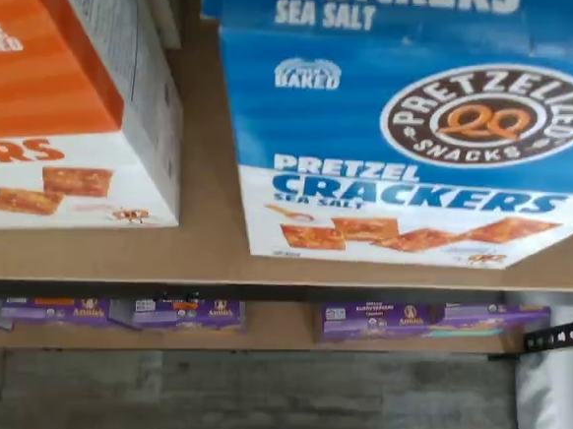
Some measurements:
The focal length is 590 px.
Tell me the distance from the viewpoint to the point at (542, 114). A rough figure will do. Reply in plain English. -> Measured from the camera, the point at (542, 114) is 6 inches away.
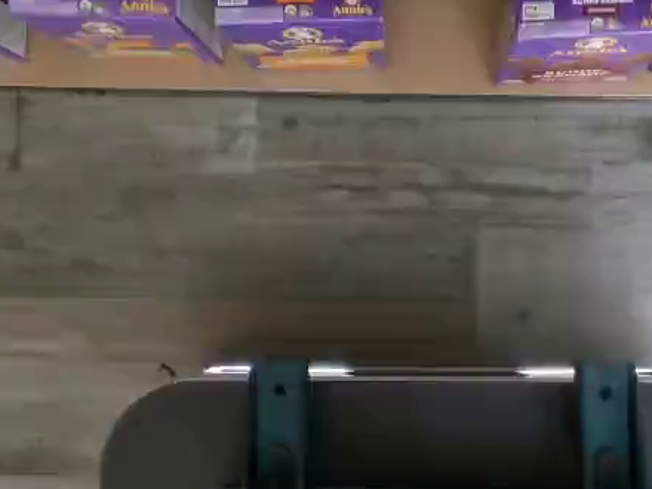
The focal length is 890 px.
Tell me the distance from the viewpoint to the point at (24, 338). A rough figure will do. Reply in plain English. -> Measured from the camera, the point at (24, 338) is 41 inches away.
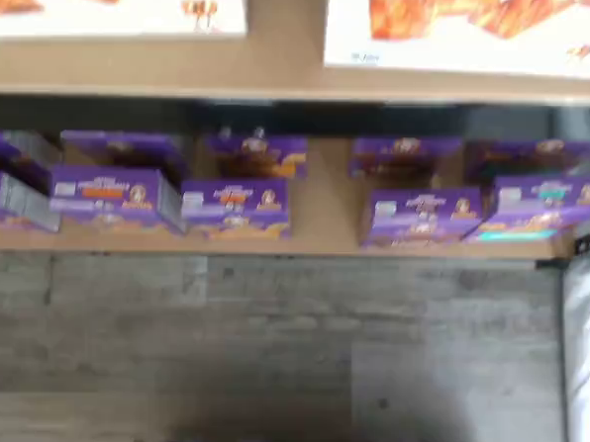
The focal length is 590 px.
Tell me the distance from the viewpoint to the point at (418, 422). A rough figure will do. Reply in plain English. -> Measured from the camera, the point at (418, 422) is 38 inches away.
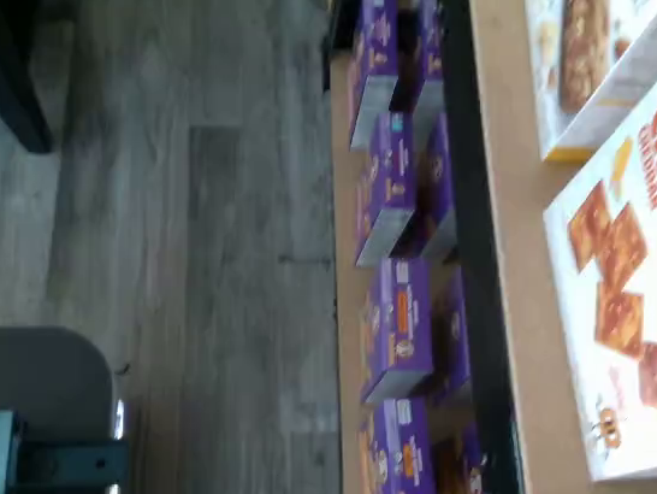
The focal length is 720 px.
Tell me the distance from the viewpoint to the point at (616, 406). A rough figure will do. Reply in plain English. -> Measured from the camera, the point at (616, 406) is 12 inches away.
